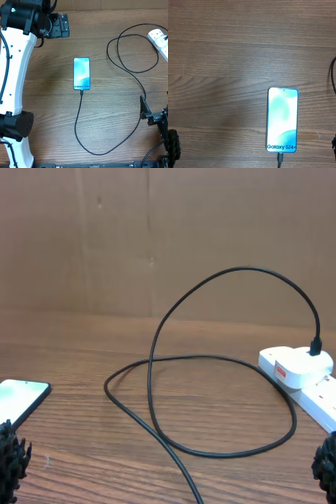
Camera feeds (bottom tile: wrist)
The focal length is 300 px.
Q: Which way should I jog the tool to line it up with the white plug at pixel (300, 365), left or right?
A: Looks like right.
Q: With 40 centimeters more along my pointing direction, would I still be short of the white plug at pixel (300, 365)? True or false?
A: False
